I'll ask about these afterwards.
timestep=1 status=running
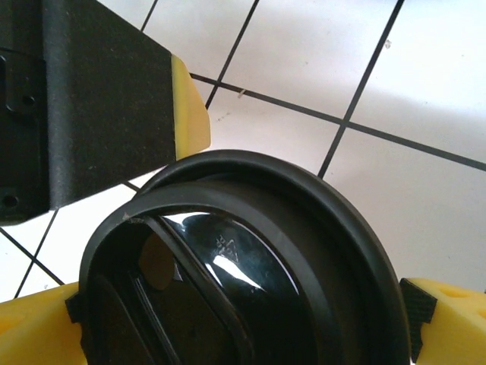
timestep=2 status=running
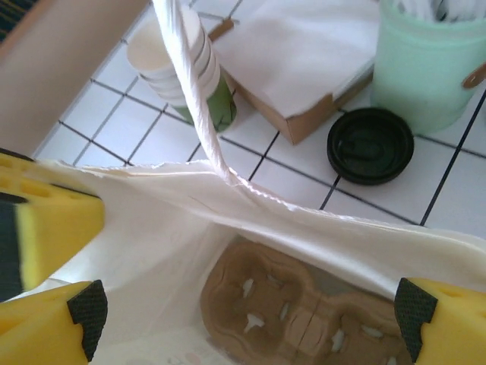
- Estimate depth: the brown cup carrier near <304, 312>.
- 27.4 cm
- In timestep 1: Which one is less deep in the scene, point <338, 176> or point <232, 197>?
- point <232, 197>
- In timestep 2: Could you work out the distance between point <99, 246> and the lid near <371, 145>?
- 30.1 cm
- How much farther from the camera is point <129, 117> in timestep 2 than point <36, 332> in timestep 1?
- 44.2 cm
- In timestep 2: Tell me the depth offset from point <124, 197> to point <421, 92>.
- 13.5 cm
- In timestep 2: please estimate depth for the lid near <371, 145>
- 34.3 cm
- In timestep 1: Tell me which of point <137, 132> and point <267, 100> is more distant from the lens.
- point <267, 100>
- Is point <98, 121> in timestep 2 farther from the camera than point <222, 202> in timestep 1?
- yes
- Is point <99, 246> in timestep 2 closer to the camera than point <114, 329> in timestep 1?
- no
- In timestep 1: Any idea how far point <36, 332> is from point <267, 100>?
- 18.2 cm
